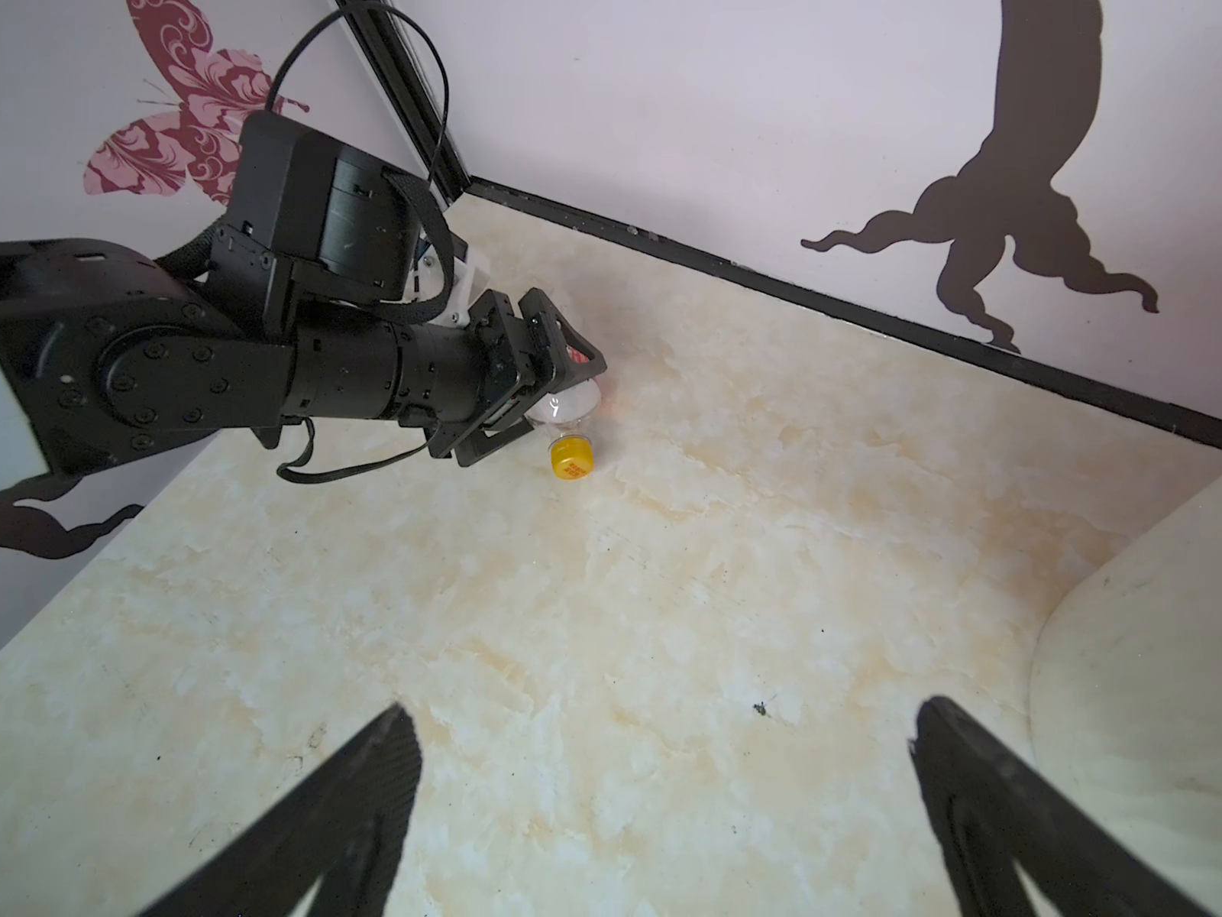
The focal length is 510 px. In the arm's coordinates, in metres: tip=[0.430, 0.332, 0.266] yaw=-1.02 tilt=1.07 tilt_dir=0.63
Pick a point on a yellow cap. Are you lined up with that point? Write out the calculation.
Yellow cap: pixel (570, 461)
Going straight down, the gripper lands at: (729, 790)
Error right in the image ≈ -0.103 m
Error up in the image ≈ 0.193 m
Image right, in the arm's axes = (cos(yaw), sin(yaw)) = (cos(-1.02), sin(-1.02)) = (0.523, -0.852)
Image up, in the arm's axes = (-sin(yaw), cos(yaw)) = (0.852, 0.523)
Move = error right × image right + error up × image up = -0.103 × (0.523, -0.852) + 0.193 × (0.852, 0.523) = (0.111, 0.189) m
Goal = tip + move = (0.430, 0.332) + (0.111, 0.189) = (0.541, 0.521) m
Distance to move = √(0.111² + 0.189²) = 0.219 m
Lined up (within 0.02 m)? 0.219 ≥ 0.02, so no
